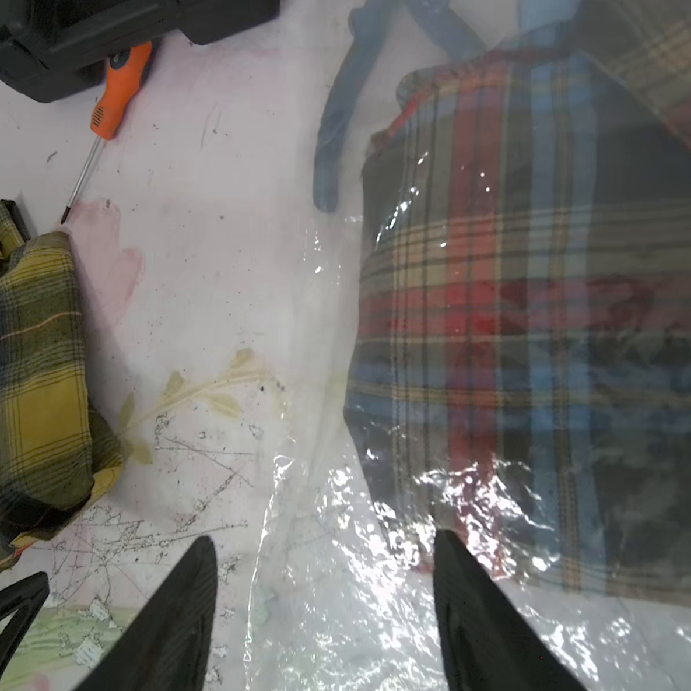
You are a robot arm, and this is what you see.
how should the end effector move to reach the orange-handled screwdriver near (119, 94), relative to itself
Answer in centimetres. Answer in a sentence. Expressed in the hand's own frame, the displacement to the orange-handled screwdriver near (119, 94) is 14.9 cm left, 10.7 cm up and 26.8 cm forward.
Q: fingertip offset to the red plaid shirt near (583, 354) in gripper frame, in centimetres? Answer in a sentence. In gripper coordinates, the offset from the fingertips to the red plaid shirt near (583, 354) is 8.9 cm right, 2.3 cm up and 5.5 cm forward.
